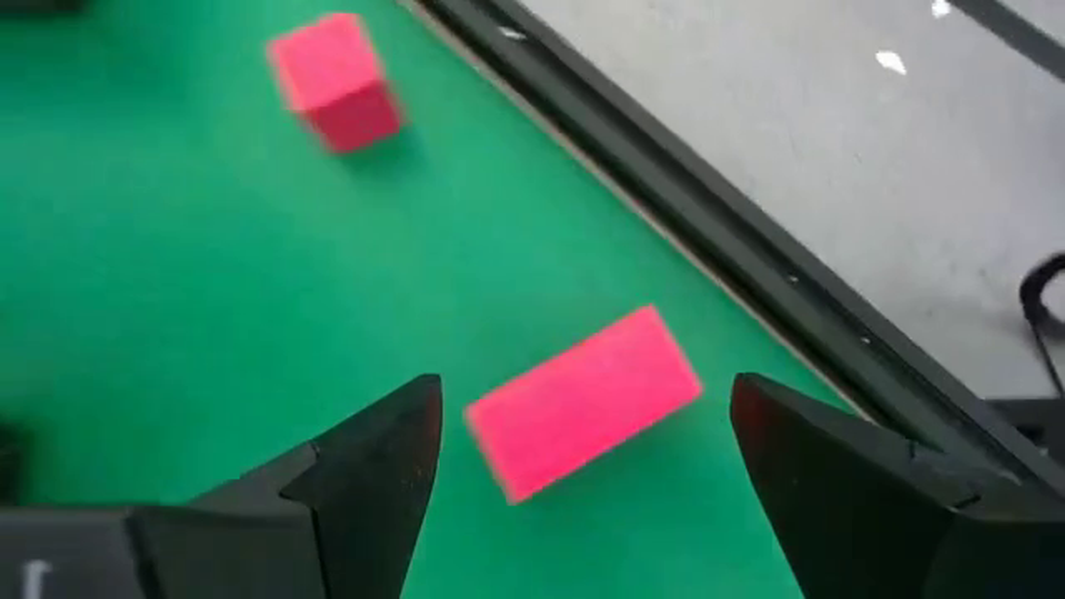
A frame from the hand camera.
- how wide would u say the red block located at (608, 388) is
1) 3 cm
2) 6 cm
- 1) 3 cm
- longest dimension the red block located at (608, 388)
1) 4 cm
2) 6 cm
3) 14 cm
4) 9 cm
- 2) 6 cm
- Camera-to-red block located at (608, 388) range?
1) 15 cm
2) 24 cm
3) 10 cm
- 1) 15 cm
